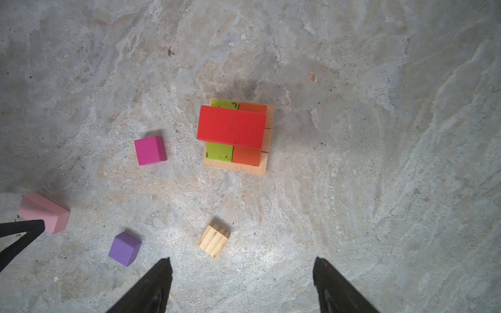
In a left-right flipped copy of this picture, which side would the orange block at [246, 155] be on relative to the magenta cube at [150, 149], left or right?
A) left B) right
A
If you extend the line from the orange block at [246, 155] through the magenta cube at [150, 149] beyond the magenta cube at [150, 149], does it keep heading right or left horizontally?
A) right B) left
B
